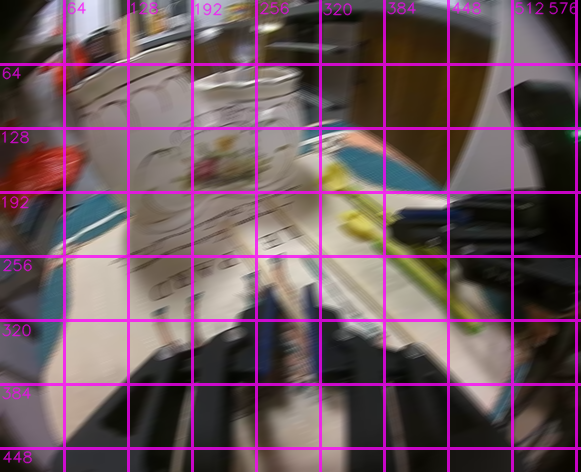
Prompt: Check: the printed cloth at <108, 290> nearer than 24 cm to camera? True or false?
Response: True

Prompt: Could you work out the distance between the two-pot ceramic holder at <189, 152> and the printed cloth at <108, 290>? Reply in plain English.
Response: Straight-line distance, the two-pot ceramic holder at <189, 152> to the printed cloth at <108, 290>: 11.6 cm.

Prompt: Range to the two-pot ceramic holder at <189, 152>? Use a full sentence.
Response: Relative to the camera, the two-pot ceramic holder at <189, 152> sits at a depth of 12.3 cm.

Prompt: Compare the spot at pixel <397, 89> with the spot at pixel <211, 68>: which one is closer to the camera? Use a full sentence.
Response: The nearer to the camera, of the spot at pixel <397, 89> and the spot at pixel <211, 68>, is the spot at pixel <397, 89>.

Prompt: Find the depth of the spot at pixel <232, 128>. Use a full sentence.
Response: In this image, the depth of the spot at pixel <232, 128> is roughly 12.8 cm.

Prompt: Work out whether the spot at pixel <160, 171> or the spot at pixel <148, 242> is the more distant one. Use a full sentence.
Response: Seen from the camera, of the spot at pixel <160, 171> and the spot at pixel <148, 242> the further one is the spot at pixel <148, 242>.

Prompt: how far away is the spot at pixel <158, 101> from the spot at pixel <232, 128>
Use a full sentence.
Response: Measured point to point, the spot at pixel <232, 128> and the spot at pixel <158, 101> are 5.2 cm apart.

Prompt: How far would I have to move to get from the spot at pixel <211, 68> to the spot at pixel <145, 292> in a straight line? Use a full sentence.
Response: In the real scene, the spot at pixel <211, 68> and the spot at pixel <145, 292> are separated by 153.1 cm, point to point.

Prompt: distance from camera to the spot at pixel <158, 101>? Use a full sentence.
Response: Looking through the camera, the spot at pixel <158, 101> is about 9.1 cm away.

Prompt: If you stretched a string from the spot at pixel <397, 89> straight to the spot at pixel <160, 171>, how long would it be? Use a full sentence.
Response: Between the spot at pixel <397, 89> and the spot at pixel <160, 171>, the distance is 56.7 cm.

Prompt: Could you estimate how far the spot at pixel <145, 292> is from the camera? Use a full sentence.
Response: The spot at pixel <145, 292> is at a depth of 12.5 cm.

